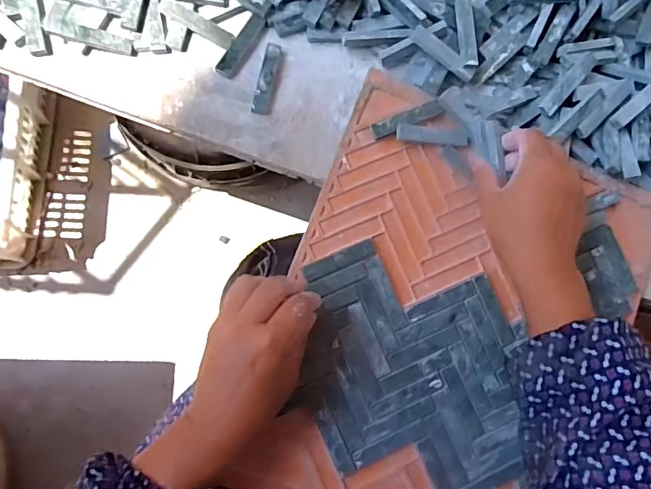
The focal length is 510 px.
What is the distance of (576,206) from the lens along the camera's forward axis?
357mm

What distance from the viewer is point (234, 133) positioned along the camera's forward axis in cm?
43.1

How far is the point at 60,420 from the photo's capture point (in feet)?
2.677

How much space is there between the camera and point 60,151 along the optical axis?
84.8 cm

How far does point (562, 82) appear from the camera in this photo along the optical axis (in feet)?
1.422

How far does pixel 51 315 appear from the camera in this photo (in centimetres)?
79.7

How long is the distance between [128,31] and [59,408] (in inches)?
25.05

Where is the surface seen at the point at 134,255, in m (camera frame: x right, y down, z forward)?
(-0.318, 0.018, 0.860)

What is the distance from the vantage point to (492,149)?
423mm

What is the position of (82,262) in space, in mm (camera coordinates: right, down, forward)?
(-394, 30, 834)

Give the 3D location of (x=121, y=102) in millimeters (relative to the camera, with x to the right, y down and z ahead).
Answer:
(-166, -115, 421)

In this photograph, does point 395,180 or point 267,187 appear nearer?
point 395,180

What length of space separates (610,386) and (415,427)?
0.529 feet

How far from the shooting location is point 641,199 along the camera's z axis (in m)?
0.454

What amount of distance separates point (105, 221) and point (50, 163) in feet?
0.403

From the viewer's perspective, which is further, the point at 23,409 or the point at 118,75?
the point at 23,409

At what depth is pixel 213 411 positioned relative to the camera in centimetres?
33.9

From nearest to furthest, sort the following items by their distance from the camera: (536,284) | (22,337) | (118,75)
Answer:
(536,284)
(118,75)
(22,337)

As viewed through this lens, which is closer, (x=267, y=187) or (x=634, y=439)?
(x=634, y=439)

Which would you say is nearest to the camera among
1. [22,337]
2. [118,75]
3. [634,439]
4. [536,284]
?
[634,439]

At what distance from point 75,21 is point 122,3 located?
0.039 metres

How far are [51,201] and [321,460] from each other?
0.655 meters

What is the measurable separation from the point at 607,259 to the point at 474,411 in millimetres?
176
